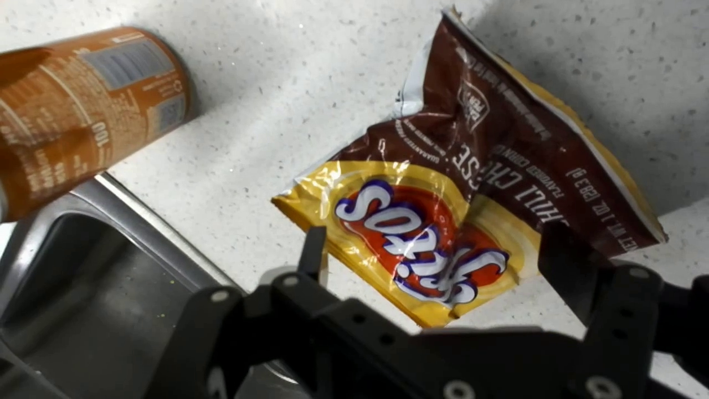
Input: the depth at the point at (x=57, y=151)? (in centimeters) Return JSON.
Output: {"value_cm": 14.8}
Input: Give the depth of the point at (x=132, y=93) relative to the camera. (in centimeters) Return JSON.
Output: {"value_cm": 17.8}
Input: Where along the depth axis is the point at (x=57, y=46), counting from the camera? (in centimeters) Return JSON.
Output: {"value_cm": 16.5}
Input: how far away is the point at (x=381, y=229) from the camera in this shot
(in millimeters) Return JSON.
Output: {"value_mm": 193}
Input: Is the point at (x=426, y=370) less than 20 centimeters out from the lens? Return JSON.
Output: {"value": true}
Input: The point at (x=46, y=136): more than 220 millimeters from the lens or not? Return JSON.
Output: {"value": false}
